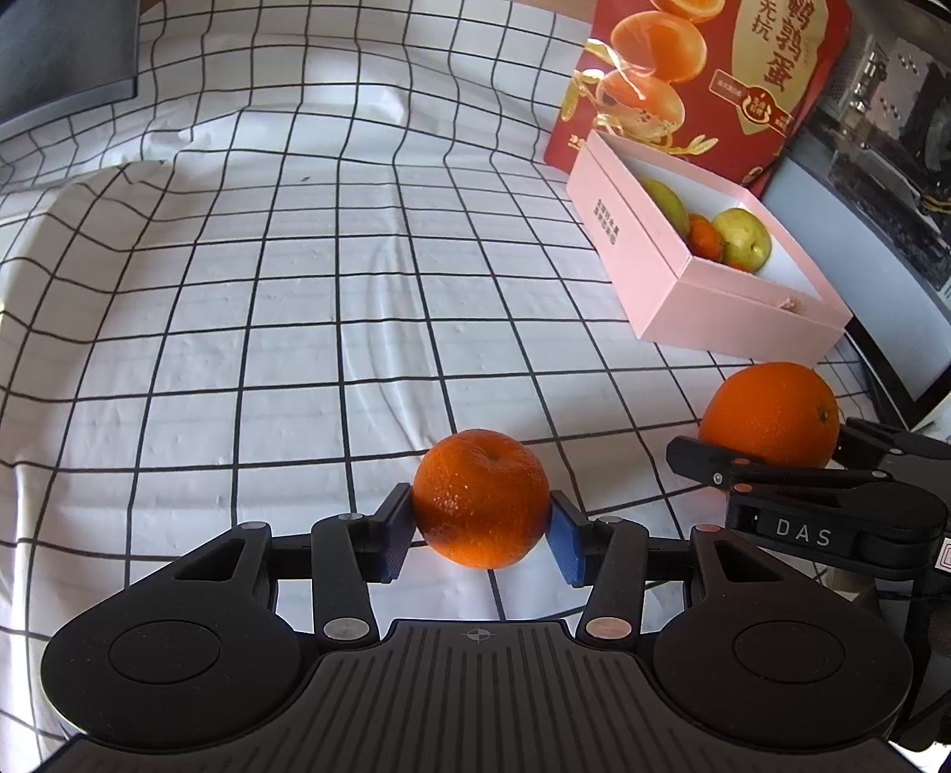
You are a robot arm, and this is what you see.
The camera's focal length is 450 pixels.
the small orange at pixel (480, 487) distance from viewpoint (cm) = 13
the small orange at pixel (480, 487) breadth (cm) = 4
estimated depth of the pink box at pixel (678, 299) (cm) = 24
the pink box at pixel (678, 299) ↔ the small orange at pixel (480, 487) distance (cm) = 18
